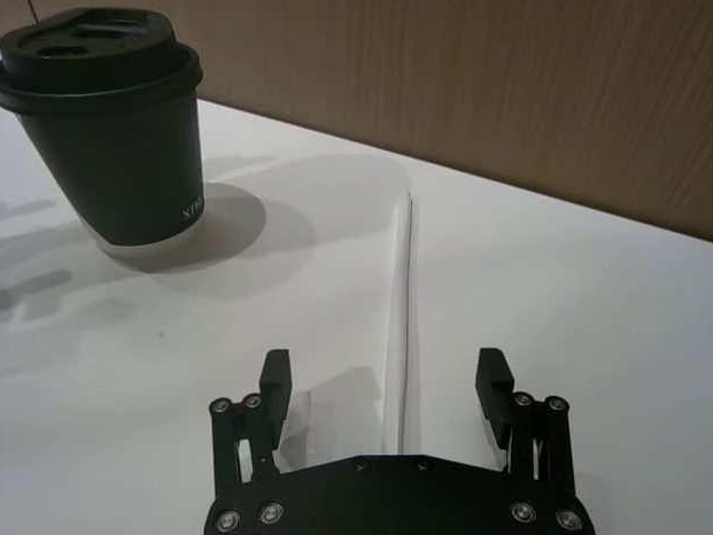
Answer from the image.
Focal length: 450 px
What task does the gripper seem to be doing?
It seems to be lining up to pick up the thin white stick from the table.
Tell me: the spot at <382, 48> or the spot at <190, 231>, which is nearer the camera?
I'd say the spot at <190, 231>.
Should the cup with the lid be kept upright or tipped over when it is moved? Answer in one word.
Upright
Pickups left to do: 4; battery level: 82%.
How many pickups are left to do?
There are 4 pickups left to do.
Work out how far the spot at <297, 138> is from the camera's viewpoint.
0.359m from the camera.
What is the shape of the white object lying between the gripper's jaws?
Long, thin and straight
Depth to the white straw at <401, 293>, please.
Looks like 0.244m.
